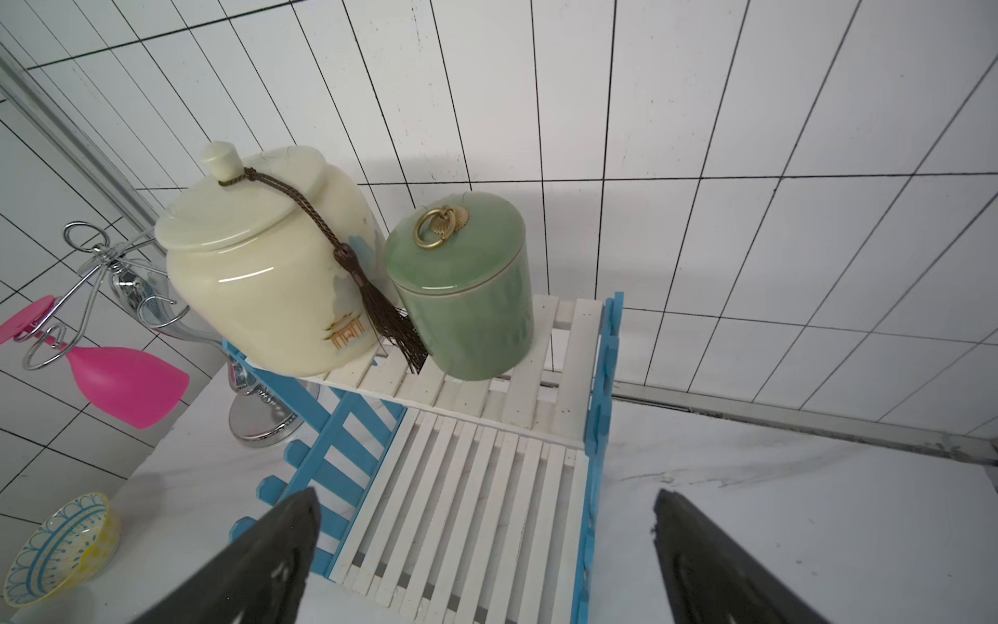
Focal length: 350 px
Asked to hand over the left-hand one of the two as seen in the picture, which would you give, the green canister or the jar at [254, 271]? The jar.
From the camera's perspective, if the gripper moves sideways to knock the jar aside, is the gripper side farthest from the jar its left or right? Right.
